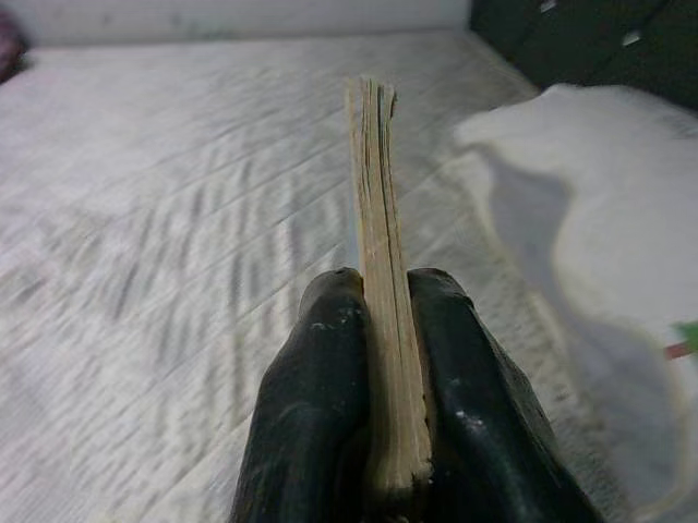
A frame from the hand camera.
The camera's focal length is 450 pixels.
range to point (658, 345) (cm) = 36.6
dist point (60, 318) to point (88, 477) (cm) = 21.5
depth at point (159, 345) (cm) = 49.9
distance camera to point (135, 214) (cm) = 68.3
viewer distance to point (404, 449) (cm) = 6.2
